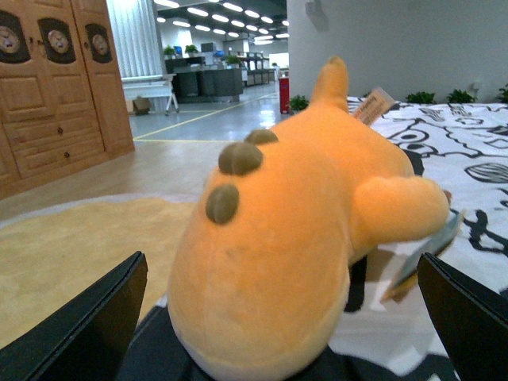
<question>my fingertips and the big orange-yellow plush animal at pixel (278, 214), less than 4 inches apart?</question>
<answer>Yes.</answer>
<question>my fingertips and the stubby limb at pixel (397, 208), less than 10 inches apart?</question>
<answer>Yes.</answer>
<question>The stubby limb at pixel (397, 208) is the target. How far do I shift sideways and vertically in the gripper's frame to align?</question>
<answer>Right 3.0 inches; down 1.1 inches.</answer>
